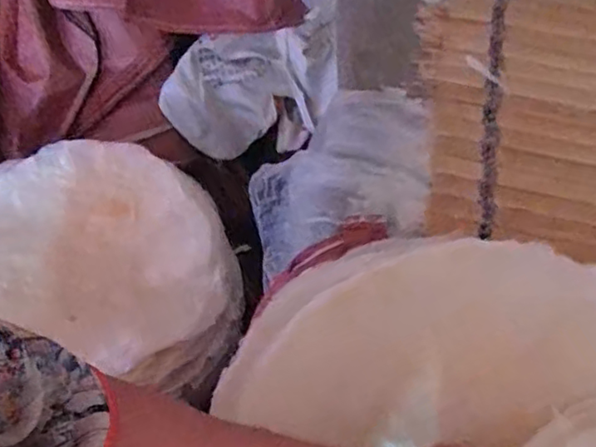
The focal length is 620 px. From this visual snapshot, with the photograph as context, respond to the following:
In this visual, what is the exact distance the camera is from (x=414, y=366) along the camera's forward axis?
45.5cm

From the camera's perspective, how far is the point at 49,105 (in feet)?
3.373

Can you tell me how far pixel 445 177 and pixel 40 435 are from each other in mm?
408

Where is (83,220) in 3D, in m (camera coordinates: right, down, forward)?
(-0.290, -0.004, 0.822)

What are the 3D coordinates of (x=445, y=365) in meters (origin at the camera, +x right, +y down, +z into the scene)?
(0.107, 0.105, 0.455)

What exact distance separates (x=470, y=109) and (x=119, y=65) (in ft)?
2.026

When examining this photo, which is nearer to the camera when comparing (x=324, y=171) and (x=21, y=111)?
(x=324, y=171)

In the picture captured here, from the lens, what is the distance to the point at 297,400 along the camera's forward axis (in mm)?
431

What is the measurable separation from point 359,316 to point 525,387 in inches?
4.95

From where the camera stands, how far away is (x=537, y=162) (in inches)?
22.96

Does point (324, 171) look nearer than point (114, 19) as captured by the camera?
Yes

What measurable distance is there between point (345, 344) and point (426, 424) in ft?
0.262

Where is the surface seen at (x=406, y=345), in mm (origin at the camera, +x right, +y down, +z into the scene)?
(81, 91, 462)

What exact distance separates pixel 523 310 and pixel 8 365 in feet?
1.181

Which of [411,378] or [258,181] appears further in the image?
[258,181]

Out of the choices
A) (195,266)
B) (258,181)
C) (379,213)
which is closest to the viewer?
(379,213)

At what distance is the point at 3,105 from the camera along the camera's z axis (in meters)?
1.012

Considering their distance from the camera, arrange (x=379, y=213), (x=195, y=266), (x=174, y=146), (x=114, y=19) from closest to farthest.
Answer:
1. (x=379, y=213)
2. (x=195, y=266)
3. (x=114, y=19)
4. (x=174, y=146)

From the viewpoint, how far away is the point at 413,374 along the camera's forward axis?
1.482ft

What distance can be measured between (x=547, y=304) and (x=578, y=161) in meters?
0.183

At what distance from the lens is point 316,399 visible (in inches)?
17.14

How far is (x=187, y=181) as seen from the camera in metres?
0.823

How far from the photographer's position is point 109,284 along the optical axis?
0.808 m
